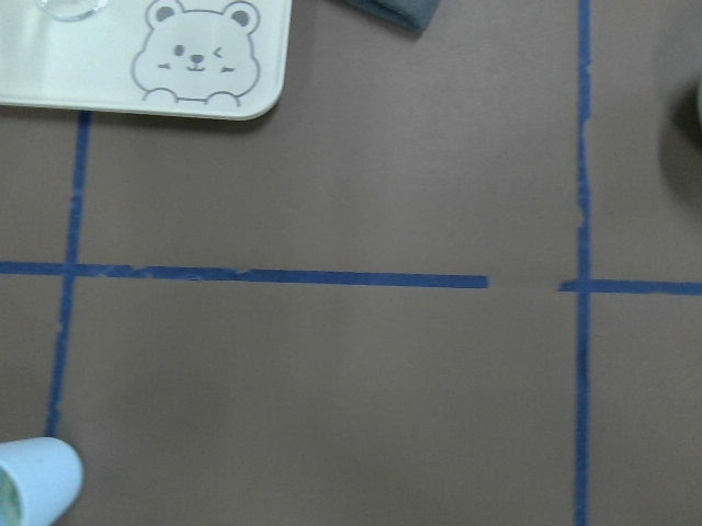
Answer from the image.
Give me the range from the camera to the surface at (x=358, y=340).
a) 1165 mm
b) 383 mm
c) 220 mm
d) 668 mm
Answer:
b) 383 mm
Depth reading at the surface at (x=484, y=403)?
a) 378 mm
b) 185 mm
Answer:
a) 378 mm
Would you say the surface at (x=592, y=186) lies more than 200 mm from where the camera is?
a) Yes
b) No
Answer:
a) Yes
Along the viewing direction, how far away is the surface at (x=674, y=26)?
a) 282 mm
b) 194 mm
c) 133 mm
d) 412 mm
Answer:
d) 412 mm
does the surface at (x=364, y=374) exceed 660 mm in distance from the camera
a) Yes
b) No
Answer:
b) No
